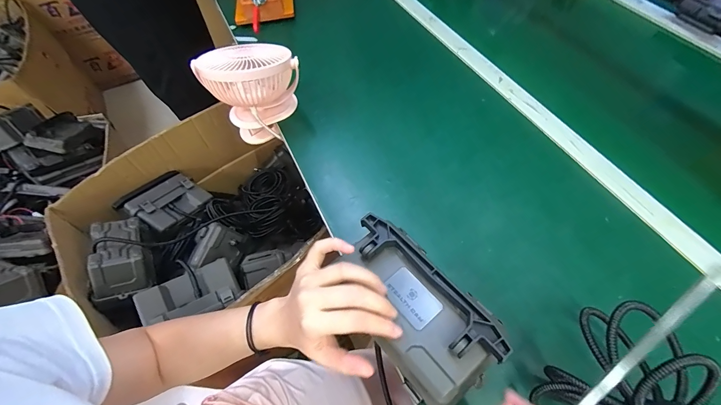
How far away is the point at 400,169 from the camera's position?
535mm

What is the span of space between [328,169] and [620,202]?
1.430 feet

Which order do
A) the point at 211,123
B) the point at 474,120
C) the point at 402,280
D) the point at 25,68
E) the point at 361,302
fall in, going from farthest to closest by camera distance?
1. the point at 25,68
2. the point at 211,123
3. the point at 474,120
4. the point at 402,280
5. the point at 361,302

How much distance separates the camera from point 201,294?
58.8cm

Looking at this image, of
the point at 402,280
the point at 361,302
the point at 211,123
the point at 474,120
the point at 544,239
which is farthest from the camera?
the point at 211,123

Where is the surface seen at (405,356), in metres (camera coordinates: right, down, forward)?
(0.040, 0.136, 0.289)

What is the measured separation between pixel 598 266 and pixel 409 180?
27.8cm

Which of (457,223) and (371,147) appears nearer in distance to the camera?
(457,223)

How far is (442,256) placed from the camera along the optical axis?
0.450m

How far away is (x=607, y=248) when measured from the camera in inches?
17.49

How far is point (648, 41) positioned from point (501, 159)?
0.591 m

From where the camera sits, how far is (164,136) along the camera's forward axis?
30.68 inches

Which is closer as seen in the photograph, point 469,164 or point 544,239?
point 544,239

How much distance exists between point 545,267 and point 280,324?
1.129ft

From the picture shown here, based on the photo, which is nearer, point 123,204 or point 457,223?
point 457,223

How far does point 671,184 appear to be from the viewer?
34.31 inches

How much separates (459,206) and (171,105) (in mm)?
938

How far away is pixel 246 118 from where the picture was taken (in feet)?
1.973

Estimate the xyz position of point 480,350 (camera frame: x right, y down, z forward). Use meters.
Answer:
(0.105, 0.130, 0.287)

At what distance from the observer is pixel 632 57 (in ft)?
2.705

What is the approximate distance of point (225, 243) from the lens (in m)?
0.700

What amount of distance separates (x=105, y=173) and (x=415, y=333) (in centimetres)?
78.8

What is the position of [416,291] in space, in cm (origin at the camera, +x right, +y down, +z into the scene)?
(5.5, 8.6, 31.8)
